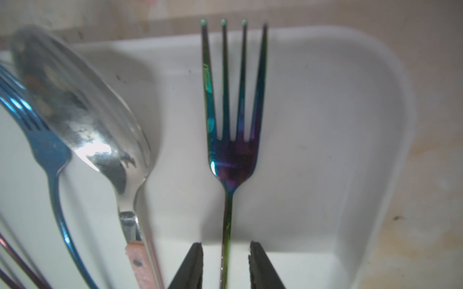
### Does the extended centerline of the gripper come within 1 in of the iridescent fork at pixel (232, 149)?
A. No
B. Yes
A

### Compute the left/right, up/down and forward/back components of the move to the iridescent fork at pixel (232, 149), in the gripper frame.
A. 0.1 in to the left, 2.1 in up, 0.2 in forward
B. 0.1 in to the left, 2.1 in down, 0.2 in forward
A

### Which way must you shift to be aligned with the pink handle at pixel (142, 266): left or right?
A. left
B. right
A

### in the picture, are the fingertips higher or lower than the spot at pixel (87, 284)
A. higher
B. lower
A

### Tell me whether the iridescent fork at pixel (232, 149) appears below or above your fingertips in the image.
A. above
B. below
A

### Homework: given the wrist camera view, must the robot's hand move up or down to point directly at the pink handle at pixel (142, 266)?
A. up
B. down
B

